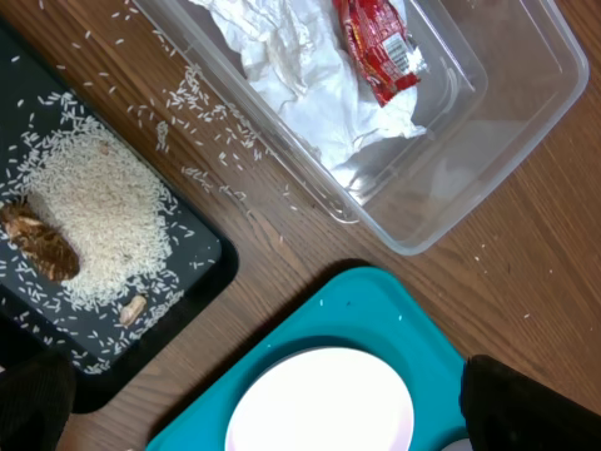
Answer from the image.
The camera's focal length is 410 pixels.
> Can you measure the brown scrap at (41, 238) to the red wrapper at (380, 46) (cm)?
Roughly 30.0cm.
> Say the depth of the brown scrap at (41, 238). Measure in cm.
That's 29.0cm.
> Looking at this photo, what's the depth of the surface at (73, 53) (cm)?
That's 28.9cm.
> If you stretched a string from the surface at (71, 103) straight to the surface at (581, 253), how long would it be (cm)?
51.6cm or so.
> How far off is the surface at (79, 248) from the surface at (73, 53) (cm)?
About 14.8cm, straight-line.
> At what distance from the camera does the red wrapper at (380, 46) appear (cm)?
The camera is 32.7cm from the red wrapper at (380, 46).
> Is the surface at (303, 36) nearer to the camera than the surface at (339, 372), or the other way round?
The surface at (303, 36) is in front.
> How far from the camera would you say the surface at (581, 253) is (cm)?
45.8cm.
